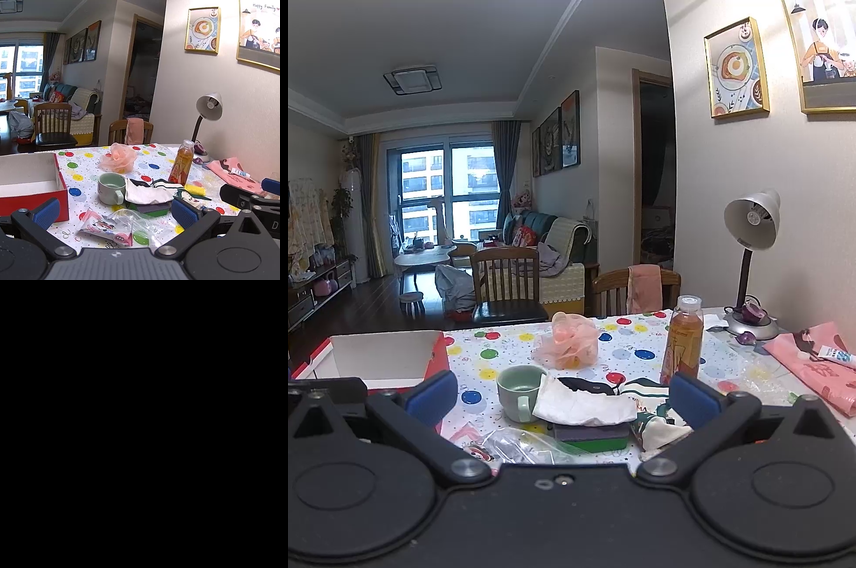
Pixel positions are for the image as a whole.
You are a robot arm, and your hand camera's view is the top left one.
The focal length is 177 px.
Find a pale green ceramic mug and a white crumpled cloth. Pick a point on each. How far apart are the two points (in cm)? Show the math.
Pale green ceramic mug: at (111, 190), depth ≈ 47.9 cm
White crumpled cloth: at (146, 194), depth ≈ 51.9 cm
Gap in the image plane ≈ 10.4 cm
Depth gap = 51.9 - 47.9 = 4.0 cm
Total distance = √(gap in the image plane² + depth gap²) = √(10.4² + 4.0²) = 11.1 cm
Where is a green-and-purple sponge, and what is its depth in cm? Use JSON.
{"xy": [153, 208], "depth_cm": 47.7}
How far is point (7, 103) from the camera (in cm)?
308.2
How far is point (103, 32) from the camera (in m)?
2.06
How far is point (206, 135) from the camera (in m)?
1.06
